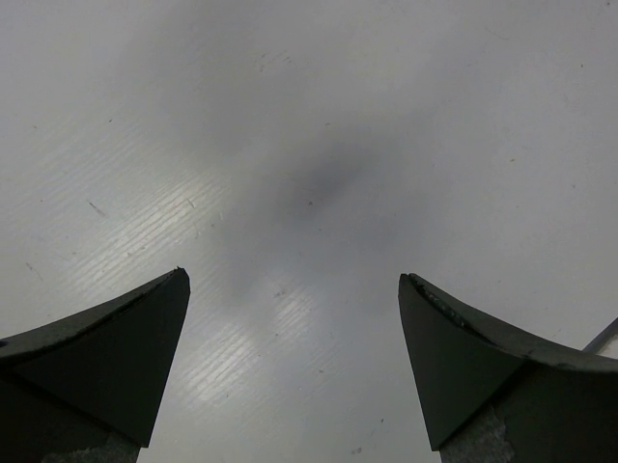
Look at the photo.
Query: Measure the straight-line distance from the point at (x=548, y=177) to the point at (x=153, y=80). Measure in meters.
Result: They're about 0.341 m apart.
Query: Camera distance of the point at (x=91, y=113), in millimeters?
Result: I'd say 270 mm.
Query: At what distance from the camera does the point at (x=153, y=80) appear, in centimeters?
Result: 27.5 cm or so.
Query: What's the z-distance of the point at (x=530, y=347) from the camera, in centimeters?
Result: It's 7.8 cm away.
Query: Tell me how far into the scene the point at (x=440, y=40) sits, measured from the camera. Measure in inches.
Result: Maybe 12.1 in.
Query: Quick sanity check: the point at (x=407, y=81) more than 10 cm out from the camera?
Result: Yes.
